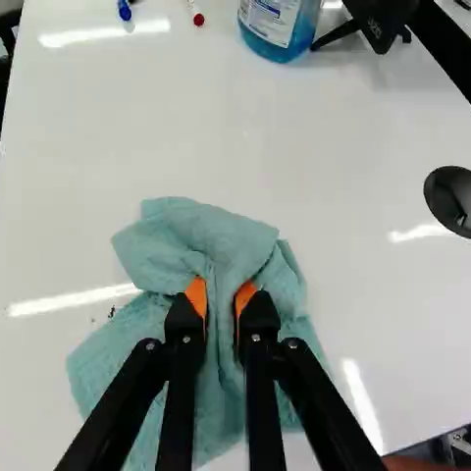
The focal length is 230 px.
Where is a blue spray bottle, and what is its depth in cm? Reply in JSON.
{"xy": [276, 26], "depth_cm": 28.4}
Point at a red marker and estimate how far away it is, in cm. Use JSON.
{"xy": [197, 17], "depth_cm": 33.3}
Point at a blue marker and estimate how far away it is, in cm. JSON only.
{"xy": [126, 15], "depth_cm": 34.4}
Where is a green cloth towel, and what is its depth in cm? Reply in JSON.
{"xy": [183, 239], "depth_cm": 19.5}
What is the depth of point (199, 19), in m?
0.34
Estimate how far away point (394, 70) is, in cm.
31.6
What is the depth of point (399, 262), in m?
0.23
